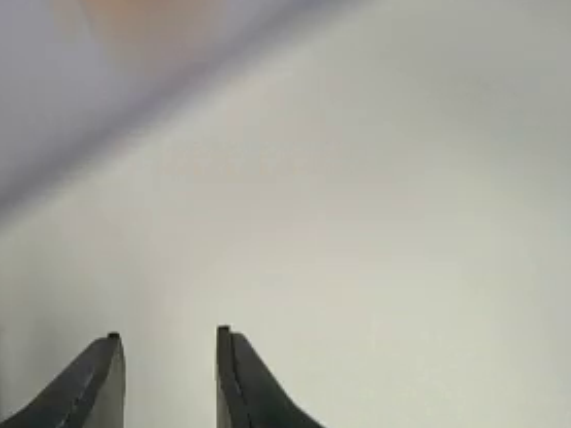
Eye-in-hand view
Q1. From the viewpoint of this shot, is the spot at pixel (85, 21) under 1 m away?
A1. Yes.

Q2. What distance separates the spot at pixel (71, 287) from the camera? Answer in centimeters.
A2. 60.2 cm.

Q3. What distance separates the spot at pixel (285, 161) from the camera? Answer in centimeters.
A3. 59.2 cm.

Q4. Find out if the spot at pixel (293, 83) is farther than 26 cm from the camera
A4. Yes.

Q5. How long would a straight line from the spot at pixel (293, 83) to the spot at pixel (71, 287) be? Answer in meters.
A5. 0.234 m.

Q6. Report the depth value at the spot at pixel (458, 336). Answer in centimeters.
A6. 44.6 cm.

